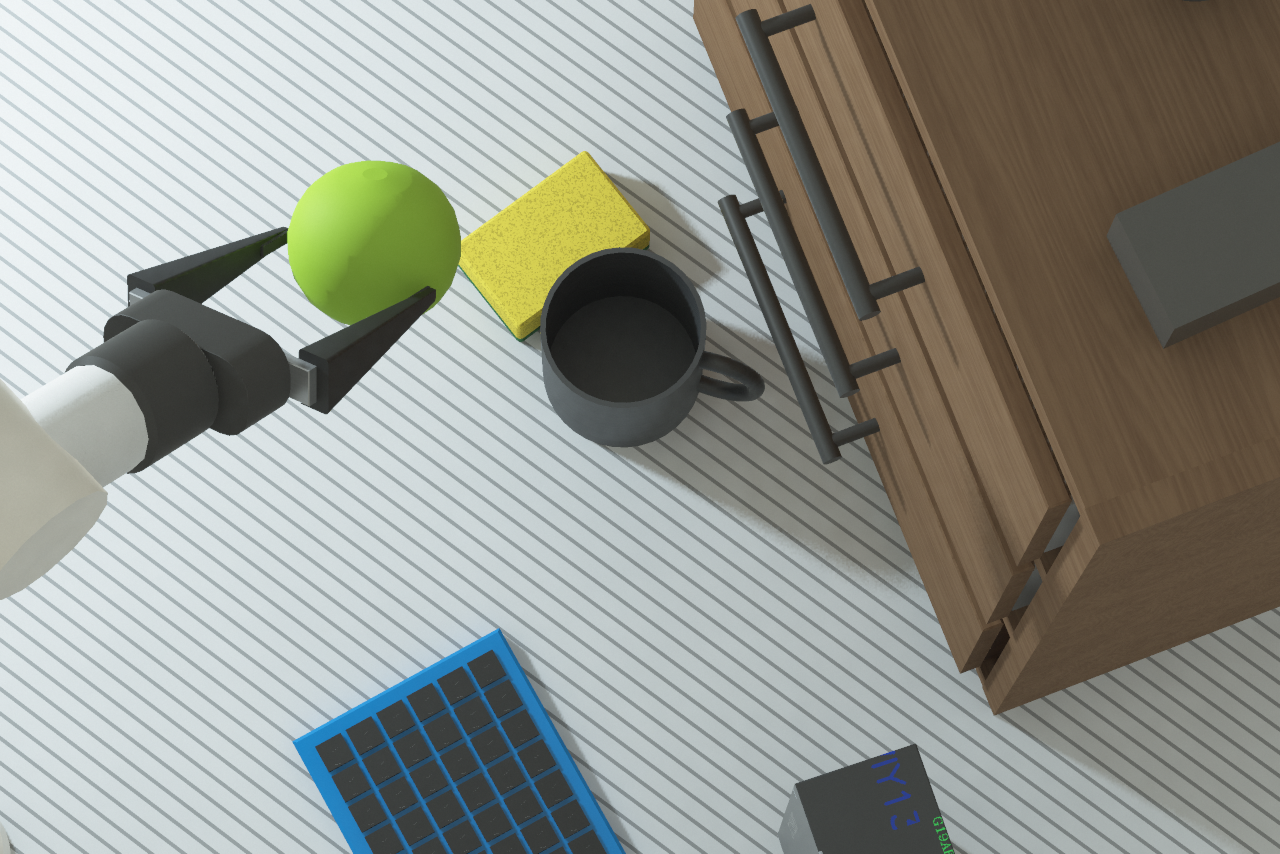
* **greater camera distance (the spot at (x=1161, y=118), the mug located at (x=630, y=349)):** The mug located at (x=630, y=349).
* **camera range to the sponge located at (x=547, y=240):** 2.16 m.
* **the spot at (x=135, y=236) distance from lens:** 2.20 m.
* **range to the spot at (x=512, y=431):** 2.17 m.
* **the spot at (x=164, y=485) distance from lens:** 2.16 m.
* **camera-to-spot at (x=494, y=585) distance:** 2.15 m.
* **the mug located at (x=630, y=349) ↔ the sponge located at (x=547, y=240) distance:** 0.08 m.
